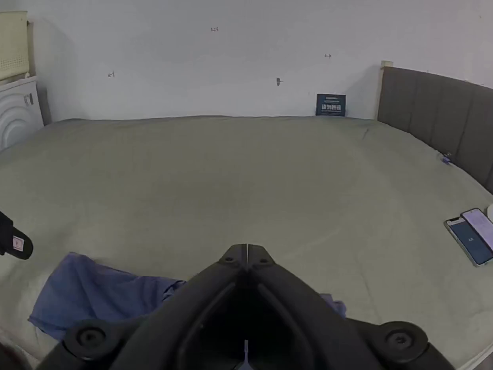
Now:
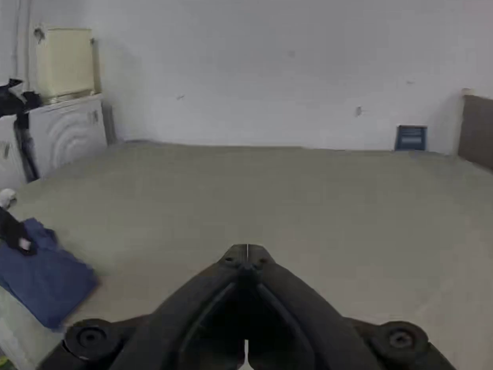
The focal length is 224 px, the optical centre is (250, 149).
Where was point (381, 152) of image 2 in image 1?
[302, 118]
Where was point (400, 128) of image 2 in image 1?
[319, 96]
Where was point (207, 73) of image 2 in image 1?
[136, 49]
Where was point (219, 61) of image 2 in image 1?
[147, 38]
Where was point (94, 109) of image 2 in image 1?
[30, 92]
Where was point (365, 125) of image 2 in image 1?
[285, 94]
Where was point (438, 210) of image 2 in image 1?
[345, 162]
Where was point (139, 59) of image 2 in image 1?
[72, 38]
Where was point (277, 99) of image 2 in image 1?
[201, 71]
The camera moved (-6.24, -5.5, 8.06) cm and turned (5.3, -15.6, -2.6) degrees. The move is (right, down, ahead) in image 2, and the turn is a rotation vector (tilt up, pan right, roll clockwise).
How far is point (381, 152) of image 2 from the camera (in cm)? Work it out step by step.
Match in image 1: (302, 118)
Lens distortion: too large to triangulate
Depth ~ 98.0 cm
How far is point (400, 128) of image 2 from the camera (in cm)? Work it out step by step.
Match in image 1: (319, 96)
Lens distortion: too large to triangulate
Depth ~ 97.8 cm
